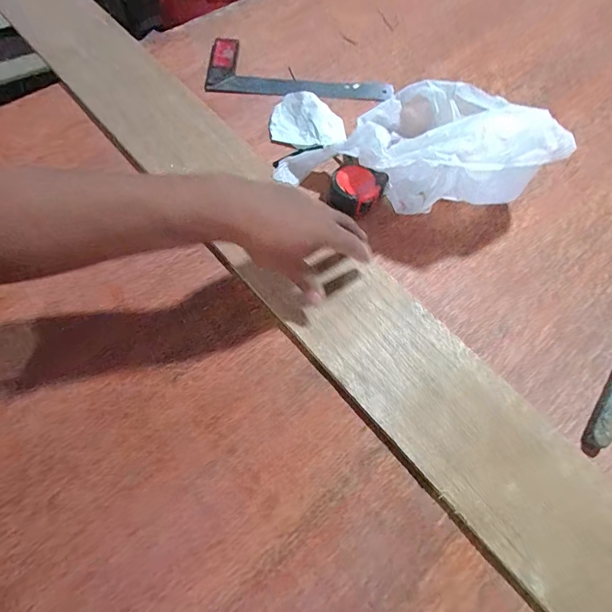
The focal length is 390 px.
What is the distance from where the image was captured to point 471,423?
41.0 cm

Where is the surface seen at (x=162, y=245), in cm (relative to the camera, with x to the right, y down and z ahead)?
(-12.4, -5.2, 33.8)

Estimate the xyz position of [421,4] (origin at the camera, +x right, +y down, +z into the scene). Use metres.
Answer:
(0.227, -0.589, 0.770)

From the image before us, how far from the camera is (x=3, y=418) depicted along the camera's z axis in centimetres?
40.0

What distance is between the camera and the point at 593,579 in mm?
354

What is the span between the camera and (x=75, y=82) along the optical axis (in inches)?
26.70

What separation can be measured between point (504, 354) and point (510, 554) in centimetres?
20.1

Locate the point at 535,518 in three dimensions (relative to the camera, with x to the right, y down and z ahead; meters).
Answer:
(0.217, 0.201, 0.374)

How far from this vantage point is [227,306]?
46.3 centimetres

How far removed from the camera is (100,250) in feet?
1.090

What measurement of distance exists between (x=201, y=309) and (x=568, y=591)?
1.473 feet

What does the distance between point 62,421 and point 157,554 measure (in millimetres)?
163

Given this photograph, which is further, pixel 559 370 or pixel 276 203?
pixel 559 370

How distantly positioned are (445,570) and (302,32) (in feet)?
2.756

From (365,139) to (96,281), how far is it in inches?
14.88

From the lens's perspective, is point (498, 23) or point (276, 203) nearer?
point (276, 203)

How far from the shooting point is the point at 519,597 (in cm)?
35.2

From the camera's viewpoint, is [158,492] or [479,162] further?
[479,162]

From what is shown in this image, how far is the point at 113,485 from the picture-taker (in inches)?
14.83

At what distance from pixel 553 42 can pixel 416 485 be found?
847mm

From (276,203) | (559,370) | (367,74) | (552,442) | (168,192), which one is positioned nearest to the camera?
(168,192)

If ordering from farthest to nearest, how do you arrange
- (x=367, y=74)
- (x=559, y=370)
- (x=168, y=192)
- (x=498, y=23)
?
(x=498, y=23) > (x=367, y=74) > (x=559, y=370) > (x=168, y=192)

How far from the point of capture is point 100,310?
45.8 centimetres
